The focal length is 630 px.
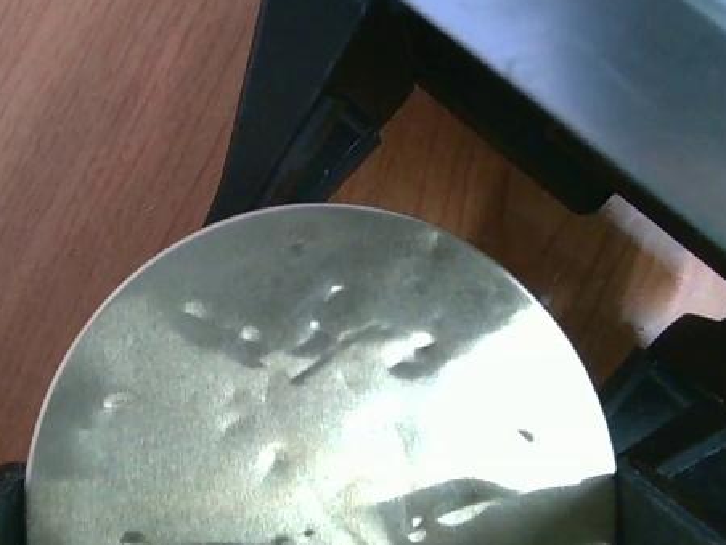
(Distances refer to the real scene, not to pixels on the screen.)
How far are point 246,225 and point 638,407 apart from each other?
0.235 ft

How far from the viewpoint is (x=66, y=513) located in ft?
0.256

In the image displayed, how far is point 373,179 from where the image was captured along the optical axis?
0.164 m

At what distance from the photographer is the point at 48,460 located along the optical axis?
0.079 meters

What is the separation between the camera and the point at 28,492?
0.080 metres

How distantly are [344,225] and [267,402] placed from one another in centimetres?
2.7

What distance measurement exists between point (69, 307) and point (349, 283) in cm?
9.3

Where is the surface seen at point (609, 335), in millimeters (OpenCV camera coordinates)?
(62, 16, 163)

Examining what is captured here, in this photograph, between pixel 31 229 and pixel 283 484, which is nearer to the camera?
pixel 283 484

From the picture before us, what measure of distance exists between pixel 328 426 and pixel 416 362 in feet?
0.049

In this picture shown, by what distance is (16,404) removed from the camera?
14.3cm

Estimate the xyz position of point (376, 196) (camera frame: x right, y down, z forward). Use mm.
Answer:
(3, -19, 163)

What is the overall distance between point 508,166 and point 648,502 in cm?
10.6

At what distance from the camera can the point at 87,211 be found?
0.505 feet

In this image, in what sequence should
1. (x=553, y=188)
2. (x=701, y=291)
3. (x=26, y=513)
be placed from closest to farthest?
(x=26, y=513)
(x=553, y=188)
(x=701, y=291)

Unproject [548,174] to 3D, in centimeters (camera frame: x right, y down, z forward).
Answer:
(4.1, -2.2, 14.2)

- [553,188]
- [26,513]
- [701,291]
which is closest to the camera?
[26,513]

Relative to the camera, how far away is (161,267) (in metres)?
0.085

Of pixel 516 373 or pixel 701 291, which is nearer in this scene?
pixel 516 373

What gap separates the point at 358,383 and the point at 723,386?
58mm

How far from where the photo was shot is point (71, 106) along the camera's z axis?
0.521ft

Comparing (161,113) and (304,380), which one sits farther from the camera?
(161,113)

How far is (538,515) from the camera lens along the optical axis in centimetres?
8.5
